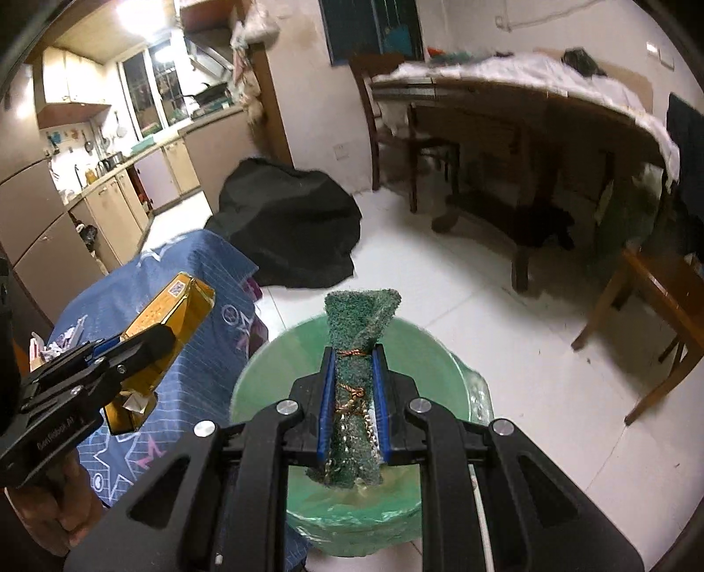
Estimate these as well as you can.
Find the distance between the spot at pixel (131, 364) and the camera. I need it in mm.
95 mm
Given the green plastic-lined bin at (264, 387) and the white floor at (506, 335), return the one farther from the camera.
the white floor
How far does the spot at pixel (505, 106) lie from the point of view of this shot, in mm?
372 mm
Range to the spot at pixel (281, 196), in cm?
113.7 cm
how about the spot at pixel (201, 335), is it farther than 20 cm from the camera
yes
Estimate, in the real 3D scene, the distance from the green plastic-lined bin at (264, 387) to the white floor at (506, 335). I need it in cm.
77.8 cm
